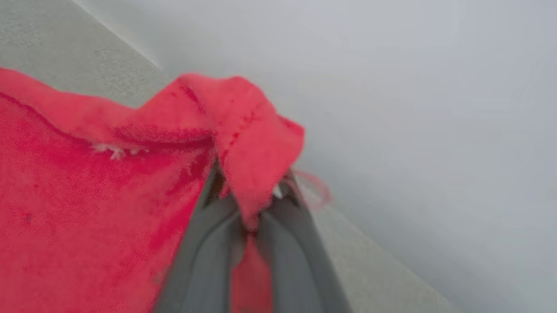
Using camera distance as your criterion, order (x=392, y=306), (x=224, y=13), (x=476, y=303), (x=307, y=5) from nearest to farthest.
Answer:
1. (x=392, y=306)
2. (x=307, y=5)
3. (x=224, y=13)
4. (x=476, y=303)

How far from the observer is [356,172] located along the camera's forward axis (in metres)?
0.534

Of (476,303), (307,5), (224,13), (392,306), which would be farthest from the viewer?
(476,303)

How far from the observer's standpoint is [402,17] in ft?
1.236

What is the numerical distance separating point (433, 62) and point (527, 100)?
0.088 m

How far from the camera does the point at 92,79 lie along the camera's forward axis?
36.3cm

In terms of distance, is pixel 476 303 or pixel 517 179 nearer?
pixel 517 179

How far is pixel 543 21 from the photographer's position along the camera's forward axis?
1.062ft

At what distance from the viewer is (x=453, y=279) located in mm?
564

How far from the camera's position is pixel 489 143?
414mm

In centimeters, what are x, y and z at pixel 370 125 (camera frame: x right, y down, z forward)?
(10.7, -3.8, 47.5)

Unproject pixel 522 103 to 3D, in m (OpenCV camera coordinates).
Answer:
(0.223, -0.050, 0.372)

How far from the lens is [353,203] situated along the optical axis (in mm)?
574

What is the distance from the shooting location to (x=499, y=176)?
432 mm

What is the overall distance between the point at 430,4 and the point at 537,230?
10.87 inches

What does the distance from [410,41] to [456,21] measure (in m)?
0.046

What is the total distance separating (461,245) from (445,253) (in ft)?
0.100

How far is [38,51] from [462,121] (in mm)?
434

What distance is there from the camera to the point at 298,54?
46.3 centimetres

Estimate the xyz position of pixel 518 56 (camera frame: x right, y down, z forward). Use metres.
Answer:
(0.208, -0.088, 0.349)

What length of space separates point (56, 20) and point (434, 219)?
0.506m

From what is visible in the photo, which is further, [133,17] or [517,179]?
[133,17]
